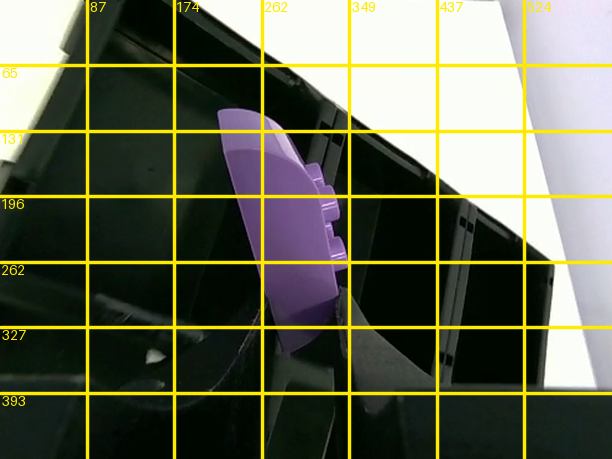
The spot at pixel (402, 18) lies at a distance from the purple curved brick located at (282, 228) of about 36.8 centimetres.
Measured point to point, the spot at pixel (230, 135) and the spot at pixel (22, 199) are 9.3 centimetres apart.
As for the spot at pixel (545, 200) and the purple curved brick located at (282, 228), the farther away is the spot at pixel (545, 200).
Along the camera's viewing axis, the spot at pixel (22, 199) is 16.4 centimetres out.
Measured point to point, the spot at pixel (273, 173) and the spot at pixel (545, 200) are 51.5 centimetres apart.
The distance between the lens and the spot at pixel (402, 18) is 42.2 centimetres.
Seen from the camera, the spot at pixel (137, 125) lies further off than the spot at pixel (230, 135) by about 15.2 centimetres.
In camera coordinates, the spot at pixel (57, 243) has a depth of 23.6 centimetres.
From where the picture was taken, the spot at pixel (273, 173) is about 11.2 centimetres away.
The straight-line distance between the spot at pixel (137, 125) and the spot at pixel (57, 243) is 7.5 centimetres.
